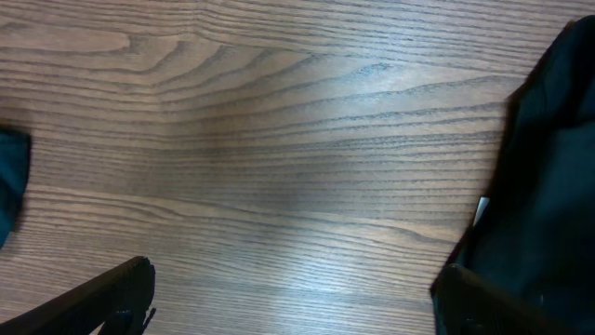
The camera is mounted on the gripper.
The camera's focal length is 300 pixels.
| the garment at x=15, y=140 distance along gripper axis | 14 centimeters |
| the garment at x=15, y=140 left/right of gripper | left |
